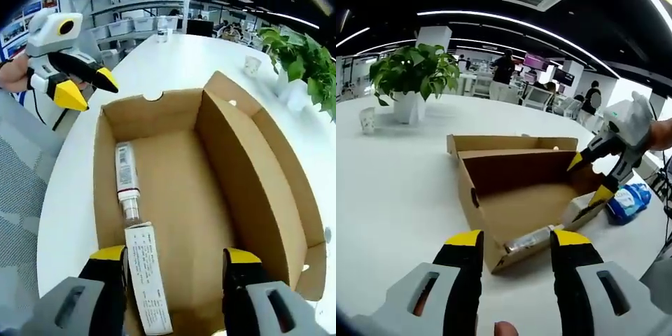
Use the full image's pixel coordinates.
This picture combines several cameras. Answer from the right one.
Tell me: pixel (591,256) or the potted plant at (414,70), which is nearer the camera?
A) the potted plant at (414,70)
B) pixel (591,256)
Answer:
B
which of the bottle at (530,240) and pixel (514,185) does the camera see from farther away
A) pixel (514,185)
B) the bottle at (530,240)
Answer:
A
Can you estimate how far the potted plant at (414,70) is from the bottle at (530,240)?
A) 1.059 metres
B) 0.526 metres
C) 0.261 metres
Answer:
B
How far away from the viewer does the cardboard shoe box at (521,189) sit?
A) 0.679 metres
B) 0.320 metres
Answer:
B
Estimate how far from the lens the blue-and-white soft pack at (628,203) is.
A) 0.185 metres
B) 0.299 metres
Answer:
B
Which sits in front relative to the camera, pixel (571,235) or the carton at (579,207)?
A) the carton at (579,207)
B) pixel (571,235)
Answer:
B
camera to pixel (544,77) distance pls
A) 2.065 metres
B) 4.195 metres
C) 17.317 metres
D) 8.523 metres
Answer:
B
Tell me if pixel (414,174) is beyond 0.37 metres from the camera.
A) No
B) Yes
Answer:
A
